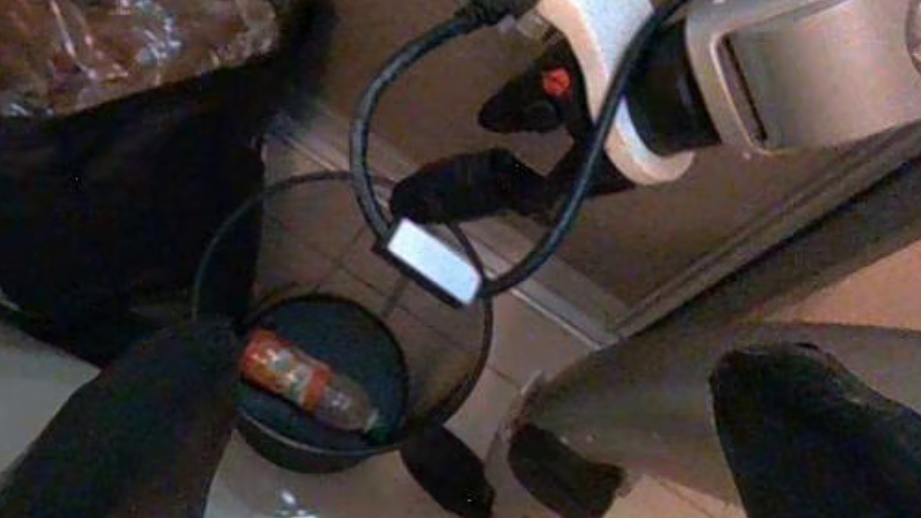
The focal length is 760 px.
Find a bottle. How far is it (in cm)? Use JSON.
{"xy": [274, 365], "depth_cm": 75.0}
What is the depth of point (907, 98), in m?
0.218
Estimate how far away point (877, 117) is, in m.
0.226
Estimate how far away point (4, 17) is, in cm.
56.8
